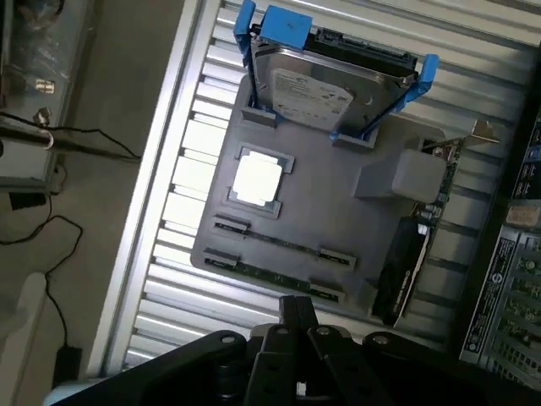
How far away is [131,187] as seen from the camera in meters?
1.210

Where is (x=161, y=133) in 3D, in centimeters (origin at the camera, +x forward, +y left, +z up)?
(35.0, 11.4, 7.8)

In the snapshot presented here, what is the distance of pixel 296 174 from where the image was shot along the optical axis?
0.340 m

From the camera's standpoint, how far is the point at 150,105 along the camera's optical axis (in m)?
1.174

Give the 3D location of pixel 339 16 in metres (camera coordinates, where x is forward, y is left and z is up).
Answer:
(0.345, -0.073, 0.199)

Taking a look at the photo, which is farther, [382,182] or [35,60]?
[35,60]

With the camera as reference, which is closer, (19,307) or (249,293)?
(249,293)

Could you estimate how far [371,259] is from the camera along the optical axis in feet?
1.114

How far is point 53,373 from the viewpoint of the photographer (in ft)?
4.074

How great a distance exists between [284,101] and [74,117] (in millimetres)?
1174

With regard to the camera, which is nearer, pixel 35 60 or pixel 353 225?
pixel 353 225

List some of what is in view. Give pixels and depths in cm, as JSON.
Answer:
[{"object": "tray", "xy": [329, 211], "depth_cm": 34.1}, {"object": "table", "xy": [161, 292], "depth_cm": 35.6}, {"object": "ram", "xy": [271, 275], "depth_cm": 33.9}]

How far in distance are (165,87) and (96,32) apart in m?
1.090

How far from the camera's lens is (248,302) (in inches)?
13.96

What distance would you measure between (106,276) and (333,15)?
1.195 m

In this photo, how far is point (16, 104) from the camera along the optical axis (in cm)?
103.3

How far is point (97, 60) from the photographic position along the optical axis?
1.175m

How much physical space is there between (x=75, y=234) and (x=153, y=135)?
42.27 inches
